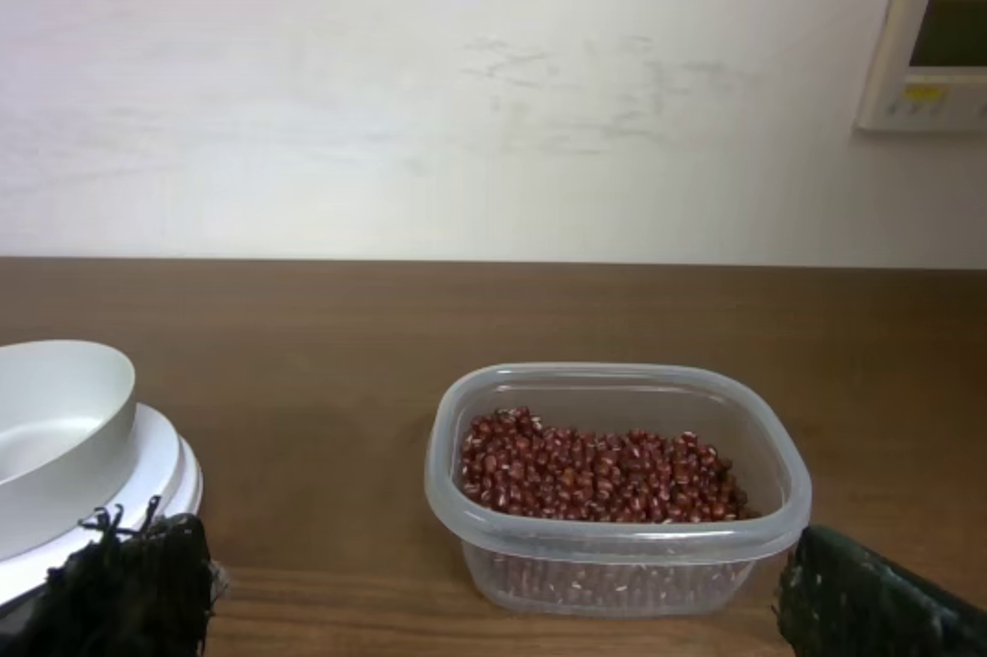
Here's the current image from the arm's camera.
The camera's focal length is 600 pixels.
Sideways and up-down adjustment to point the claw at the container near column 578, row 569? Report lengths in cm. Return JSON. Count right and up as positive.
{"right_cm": 2.9, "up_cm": -11.6}
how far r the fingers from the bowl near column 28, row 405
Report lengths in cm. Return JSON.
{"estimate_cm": 32.9}
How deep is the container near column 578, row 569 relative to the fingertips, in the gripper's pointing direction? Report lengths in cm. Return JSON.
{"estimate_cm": 10.7}
